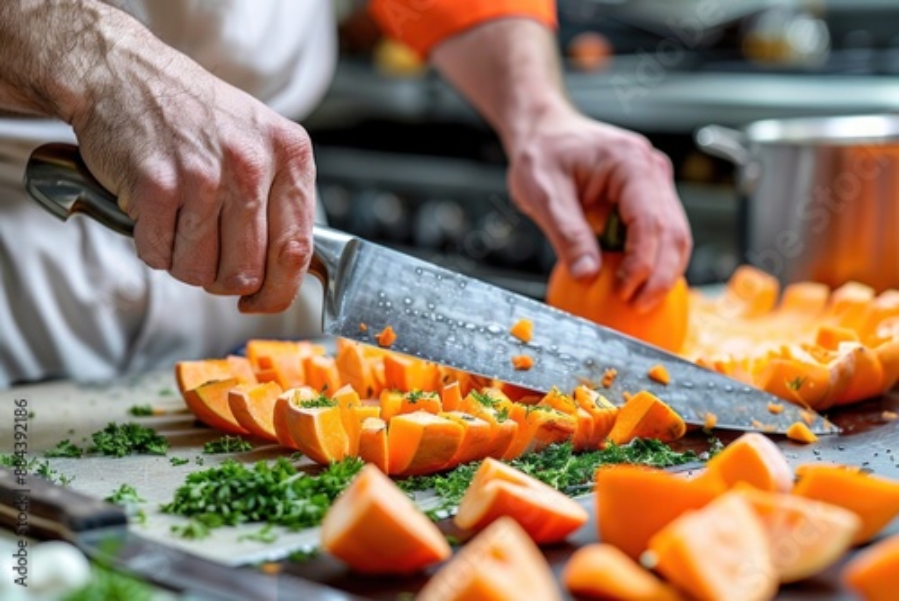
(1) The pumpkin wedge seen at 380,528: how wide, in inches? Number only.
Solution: 1.6
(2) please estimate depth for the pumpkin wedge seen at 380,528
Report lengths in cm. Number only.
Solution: 68.8
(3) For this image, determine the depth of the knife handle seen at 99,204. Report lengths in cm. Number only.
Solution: 84.7
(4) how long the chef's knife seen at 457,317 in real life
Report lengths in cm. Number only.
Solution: 35.9
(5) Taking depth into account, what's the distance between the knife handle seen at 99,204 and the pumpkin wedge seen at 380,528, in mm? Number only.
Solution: 229
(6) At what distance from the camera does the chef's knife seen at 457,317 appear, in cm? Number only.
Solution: 89.6
